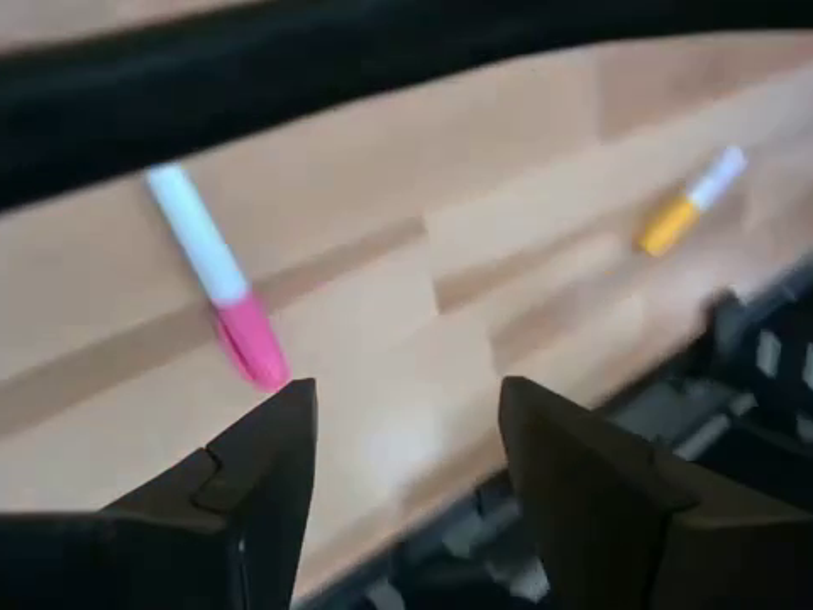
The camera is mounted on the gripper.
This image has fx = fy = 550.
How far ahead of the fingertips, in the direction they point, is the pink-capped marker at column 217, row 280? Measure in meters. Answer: roughly 0.060 m
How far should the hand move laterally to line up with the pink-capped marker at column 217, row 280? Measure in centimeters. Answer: 5.4 cm to the left
